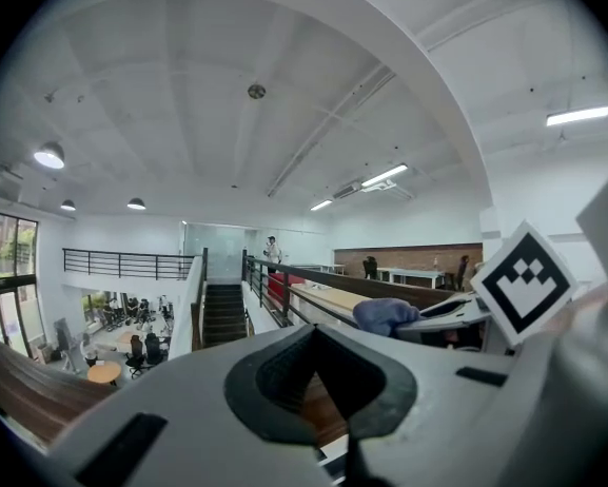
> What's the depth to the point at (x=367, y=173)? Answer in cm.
Its depth is about 401.1cm.
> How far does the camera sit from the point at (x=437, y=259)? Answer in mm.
It's 3215mm away.
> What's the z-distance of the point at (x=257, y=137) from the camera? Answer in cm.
311.7cm from the camera.
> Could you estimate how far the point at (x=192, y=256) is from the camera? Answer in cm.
The point at (x=192, y=256) sits about 499.4cm away.
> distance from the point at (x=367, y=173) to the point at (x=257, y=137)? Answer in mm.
My estimate is 2949mm.
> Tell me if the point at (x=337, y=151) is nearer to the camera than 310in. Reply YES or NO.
YES
